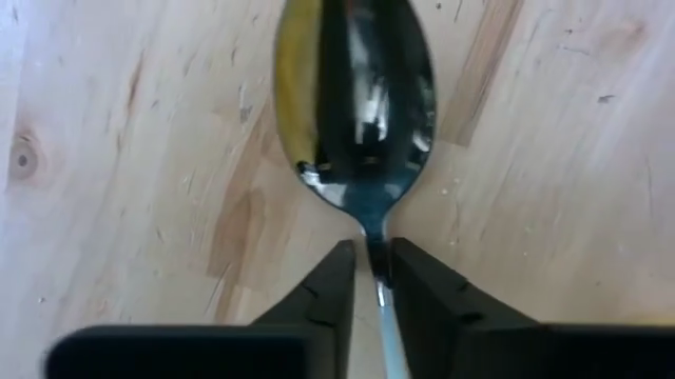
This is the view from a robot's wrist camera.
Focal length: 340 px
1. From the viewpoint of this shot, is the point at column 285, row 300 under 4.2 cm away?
no
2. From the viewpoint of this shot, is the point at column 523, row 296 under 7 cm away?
no
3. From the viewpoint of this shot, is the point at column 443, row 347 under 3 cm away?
no
